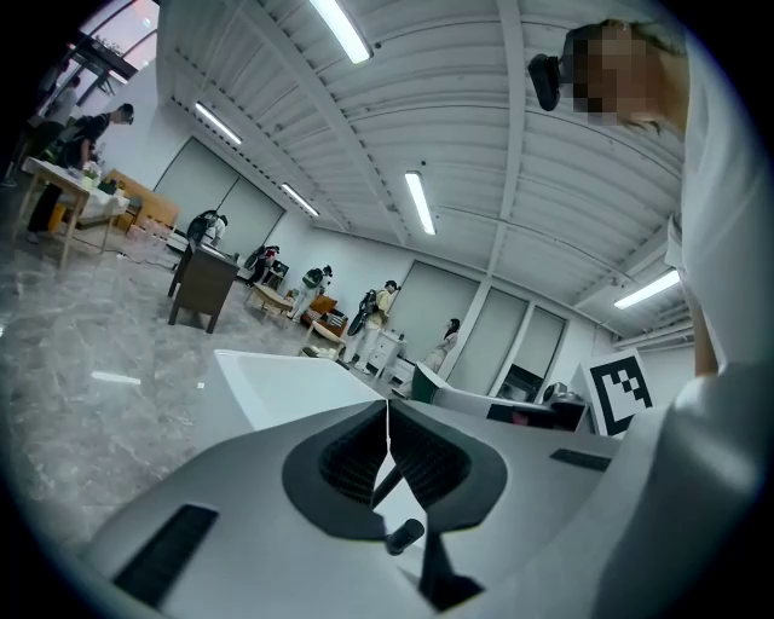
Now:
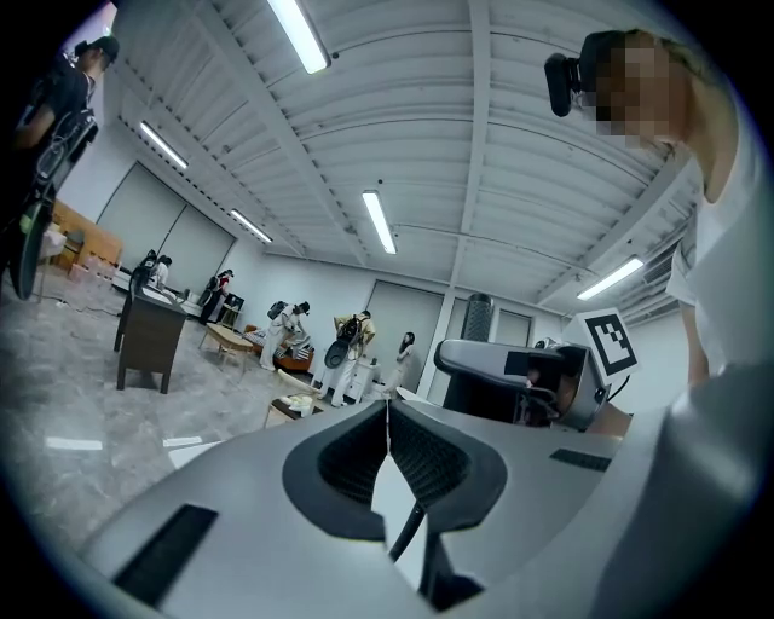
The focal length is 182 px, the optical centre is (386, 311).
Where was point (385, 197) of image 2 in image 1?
[427, 179]
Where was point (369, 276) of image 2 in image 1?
[408, 255]
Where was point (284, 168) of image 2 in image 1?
[333, 147]
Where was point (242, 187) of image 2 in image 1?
[293, 163]
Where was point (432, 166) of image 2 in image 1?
[473, 150]
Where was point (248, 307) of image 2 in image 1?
[292, 274]
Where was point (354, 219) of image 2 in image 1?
[397, 198]
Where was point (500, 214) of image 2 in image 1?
[540, 204]
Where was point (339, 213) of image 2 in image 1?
[383, 191]
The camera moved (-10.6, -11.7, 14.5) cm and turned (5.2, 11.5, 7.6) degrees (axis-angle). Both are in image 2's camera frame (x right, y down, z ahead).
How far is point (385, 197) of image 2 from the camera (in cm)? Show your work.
Same point in image 1: (427, 179)
Lens distortion: too large to triangulate
Depth by eye ≈ 223.3 cm
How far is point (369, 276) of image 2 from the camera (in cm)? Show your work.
Same point in image 1: (408, 255)
Lens distortion: small
With the camera's turn undone = (408, 255) rotated by (-5.2, -11.5, -7.6) degrees = (365, 273)
Shift in x = 365 - 369 = -4 px, too small to triangulate
Depth by eye ≈ 419.0 cm
